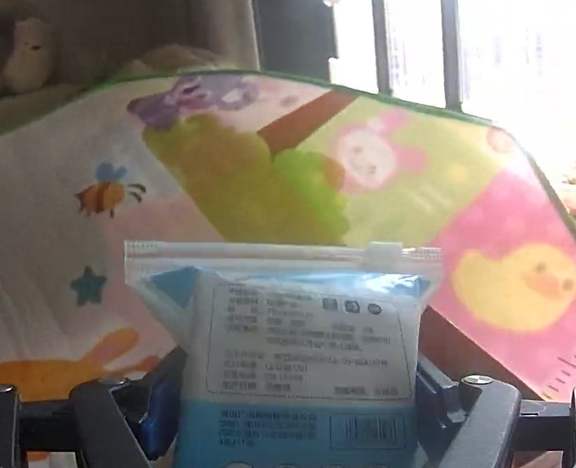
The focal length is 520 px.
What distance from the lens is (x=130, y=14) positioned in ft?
4.06

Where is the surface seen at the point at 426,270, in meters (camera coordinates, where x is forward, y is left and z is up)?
(0.126, -0.034, -0.009)

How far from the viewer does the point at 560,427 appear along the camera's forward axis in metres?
0.08

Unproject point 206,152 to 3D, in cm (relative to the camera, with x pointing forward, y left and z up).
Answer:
(58.7, 9.3, 9.3)

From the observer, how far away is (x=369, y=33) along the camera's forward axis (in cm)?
343.2

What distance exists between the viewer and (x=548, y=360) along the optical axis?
39.6 centimetres

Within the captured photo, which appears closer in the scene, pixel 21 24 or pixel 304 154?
pixel 304 154

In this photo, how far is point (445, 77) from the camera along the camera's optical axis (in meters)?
2.87

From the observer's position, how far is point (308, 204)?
0.56 metres

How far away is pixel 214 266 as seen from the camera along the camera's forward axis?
5.45 inches

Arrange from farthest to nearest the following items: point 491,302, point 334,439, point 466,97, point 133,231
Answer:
1. point 466,97
2. point 133,231
3. point 491,302
4. point 334,439

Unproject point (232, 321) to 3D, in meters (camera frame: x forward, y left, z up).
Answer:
(0.122, 0.013, -0.021)

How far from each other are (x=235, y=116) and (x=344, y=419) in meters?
0.54

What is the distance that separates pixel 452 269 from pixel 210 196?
268mm

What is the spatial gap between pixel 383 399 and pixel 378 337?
0.01 m

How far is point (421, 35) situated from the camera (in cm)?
296.2

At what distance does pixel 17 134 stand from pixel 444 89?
2.72m

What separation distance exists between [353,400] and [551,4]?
226.3cm

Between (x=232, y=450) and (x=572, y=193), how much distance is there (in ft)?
7.12

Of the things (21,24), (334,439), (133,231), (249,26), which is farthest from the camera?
(21,24)

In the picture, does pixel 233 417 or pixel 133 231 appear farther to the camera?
pixel 133 231

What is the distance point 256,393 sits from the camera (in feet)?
0.37

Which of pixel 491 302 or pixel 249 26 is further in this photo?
pixel 249 26
